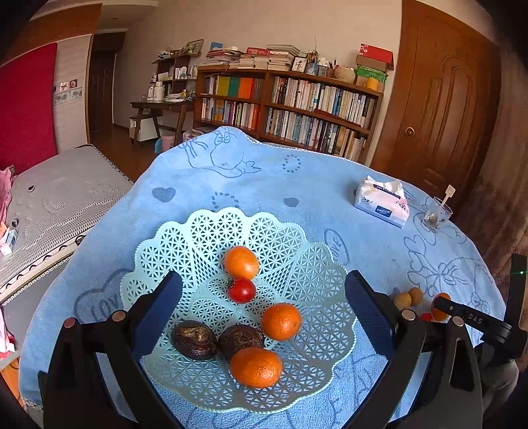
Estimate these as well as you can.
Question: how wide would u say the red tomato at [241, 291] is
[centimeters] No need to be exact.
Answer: Maybe 3 cm.

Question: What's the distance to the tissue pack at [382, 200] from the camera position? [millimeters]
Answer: The tissue pack at [382, 200] sits about 372 mm away.

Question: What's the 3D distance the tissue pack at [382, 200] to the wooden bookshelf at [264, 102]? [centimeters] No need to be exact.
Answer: Looks like 134 cm.

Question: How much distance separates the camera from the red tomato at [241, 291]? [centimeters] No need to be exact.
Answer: 19 cm or so.

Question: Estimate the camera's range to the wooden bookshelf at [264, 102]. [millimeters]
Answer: The wooden bookshelf at [264, 102] sits about 1384 mm away.

